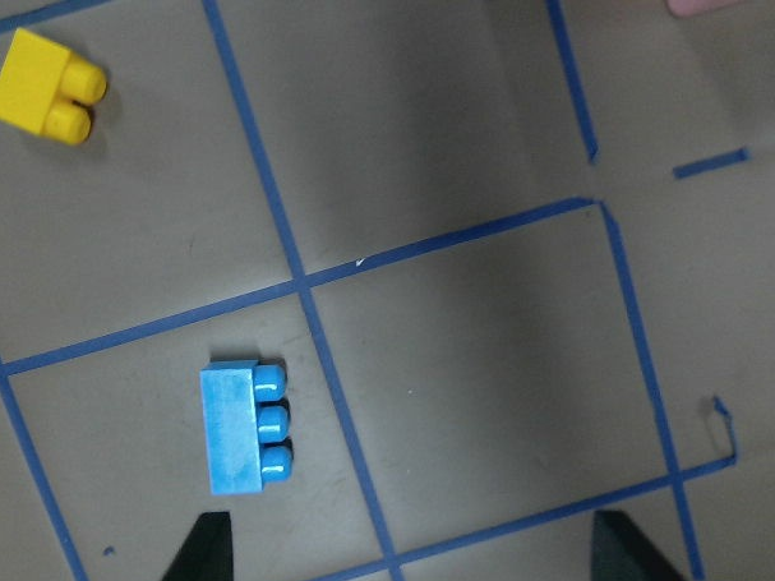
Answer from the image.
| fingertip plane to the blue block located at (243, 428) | 264mm |
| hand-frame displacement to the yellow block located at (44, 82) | left 234mm, up 182mm, forward 257mm |
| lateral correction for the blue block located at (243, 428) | left |
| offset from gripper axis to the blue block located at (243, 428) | left 106mm, down 60mm |
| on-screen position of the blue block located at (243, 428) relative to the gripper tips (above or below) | above |
